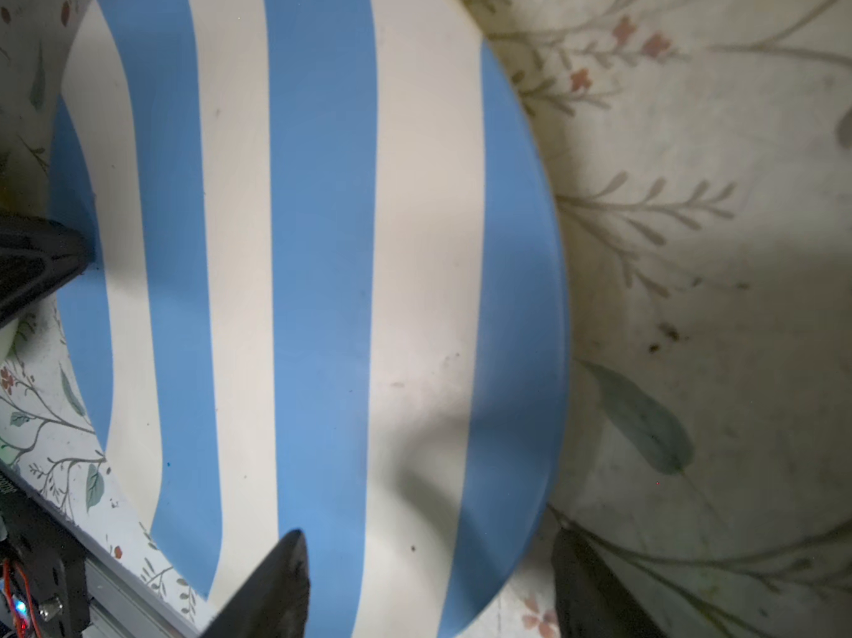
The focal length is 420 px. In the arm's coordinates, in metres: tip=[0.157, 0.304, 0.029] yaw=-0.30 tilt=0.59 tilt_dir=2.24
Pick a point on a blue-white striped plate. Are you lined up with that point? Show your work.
Blue-white striped plate: pixel (316, 308)
Going straight down, the gripper lands at: (449, 529)
Gap right in the image ≈ -0.040 m
Gap up in the image ≈ 0.049 m
Image right, in the arm's axes = (cos(yaw), sin(yaw)) = (cos(-0.30), sin(-0.30)) = (0.955, -0.296)
Image up, in the arm's axes = (-sin(yaw), cos(yaw)) = (0.296, 0.955)
Move = gap right × image right + gap up × image up = -0.040 × (0.955, -0.296) + 0.049 × (0.296, 0.955) = (-0.024, 0.059) m
Goal = tip + move = (0.157, 0.304) + (-0.024, 0.059) = (0.133, 0.363) m
Distance to move = √((-0.024)² + 0.059²) = 0.064 m
Lined up (within 0.02 m)? 0.064 ≥ 0.02, so no
